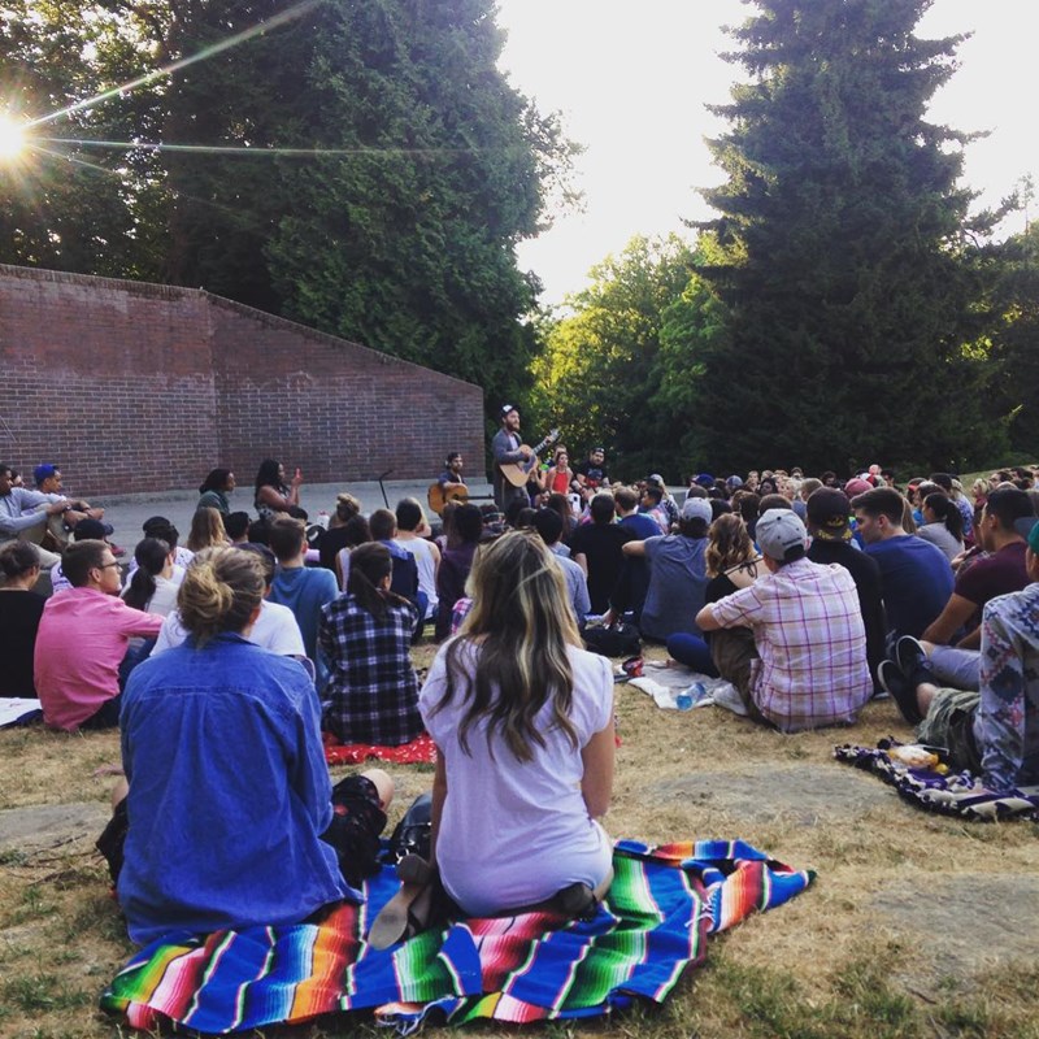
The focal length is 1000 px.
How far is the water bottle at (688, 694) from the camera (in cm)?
666.4
